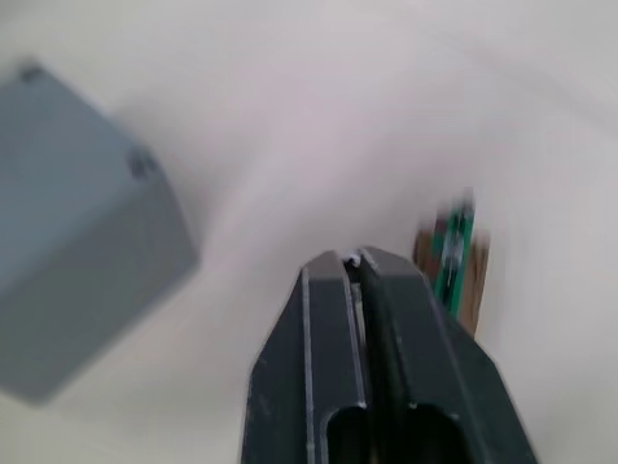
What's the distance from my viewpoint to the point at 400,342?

Maybe 7cm.

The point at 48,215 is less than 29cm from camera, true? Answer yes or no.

Yes.

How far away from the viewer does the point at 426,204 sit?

It's roughly 19cm from the lens.

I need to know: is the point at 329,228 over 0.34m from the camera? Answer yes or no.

No.

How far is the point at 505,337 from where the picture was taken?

16cm.

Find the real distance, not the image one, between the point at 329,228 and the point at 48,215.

9cm or so.

